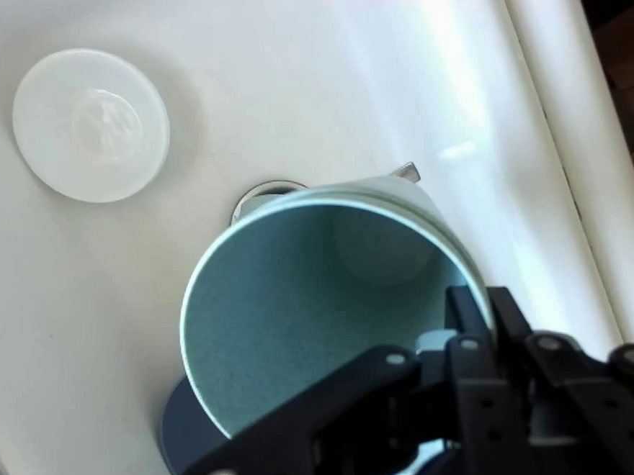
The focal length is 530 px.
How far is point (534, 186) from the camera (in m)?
0.327
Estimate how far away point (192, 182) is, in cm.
54.5
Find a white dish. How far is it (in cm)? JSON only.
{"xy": [90, 119], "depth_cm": 50.0}
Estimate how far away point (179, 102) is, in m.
0.520
